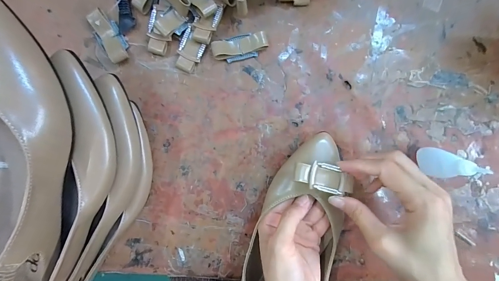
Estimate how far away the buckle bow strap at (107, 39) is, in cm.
27.9
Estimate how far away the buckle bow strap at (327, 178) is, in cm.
23.6
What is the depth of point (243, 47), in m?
0.28
